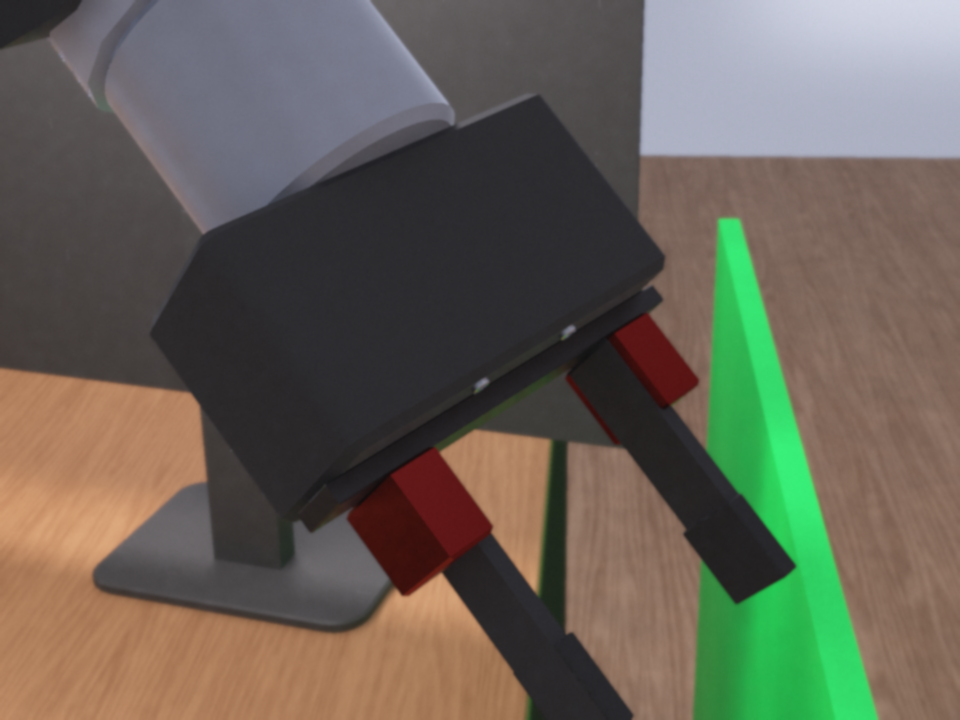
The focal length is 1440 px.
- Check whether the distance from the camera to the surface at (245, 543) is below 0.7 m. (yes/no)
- no
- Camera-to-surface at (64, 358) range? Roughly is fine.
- It's roughly 1.09 m from the lens.
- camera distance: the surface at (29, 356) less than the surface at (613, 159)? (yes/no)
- no
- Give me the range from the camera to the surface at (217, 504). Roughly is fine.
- I'd say 1.06 m.
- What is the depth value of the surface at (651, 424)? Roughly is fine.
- That's 0.39 m.
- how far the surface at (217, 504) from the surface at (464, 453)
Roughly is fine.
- I get 0.27 m.
